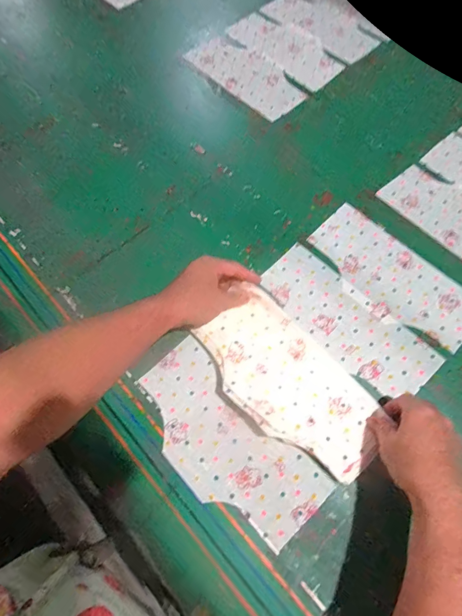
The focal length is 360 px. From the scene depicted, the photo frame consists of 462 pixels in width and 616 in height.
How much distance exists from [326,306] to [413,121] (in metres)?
0.447

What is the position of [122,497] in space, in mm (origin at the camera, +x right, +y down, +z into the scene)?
(-140, 244, 464)

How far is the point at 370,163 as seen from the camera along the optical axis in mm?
674

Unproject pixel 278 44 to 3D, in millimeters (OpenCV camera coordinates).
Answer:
(110, -605, 831)

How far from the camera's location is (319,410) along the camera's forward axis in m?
0.482

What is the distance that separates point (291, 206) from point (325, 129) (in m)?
0.202

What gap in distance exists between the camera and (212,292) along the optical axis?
515 millimetres

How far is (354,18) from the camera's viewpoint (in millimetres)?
860

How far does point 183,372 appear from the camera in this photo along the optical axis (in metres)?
0.524

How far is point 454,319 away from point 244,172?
435 millimetres

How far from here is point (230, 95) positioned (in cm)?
77.4

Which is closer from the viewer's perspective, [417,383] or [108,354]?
[108,354]

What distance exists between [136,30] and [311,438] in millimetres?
1007

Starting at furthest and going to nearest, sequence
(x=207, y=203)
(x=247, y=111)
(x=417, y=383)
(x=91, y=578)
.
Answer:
(x=247, y=111), (x=207, y=203), (x=417, y=383), (x=91, y=578)

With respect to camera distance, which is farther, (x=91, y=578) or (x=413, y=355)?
(x=413, y=355)

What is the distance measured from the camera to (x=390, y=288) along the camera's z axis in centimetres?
57.1

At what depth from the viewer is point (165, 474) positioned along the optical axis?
1.547 feet

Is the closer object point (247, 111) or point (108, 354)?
point (108, 354)

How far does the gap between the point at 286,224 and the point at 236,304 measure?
18.6 centimetres

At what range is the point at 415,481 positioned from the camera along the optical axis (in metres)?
0.365

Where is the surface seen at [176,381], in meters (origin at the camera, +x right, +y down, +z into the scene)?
(-0.078, 0.106, 0.520)

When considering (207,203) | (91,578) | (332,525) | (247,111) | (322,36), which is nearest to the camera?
(91,578)

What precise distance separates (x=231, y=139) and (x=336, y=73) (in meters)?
0.301
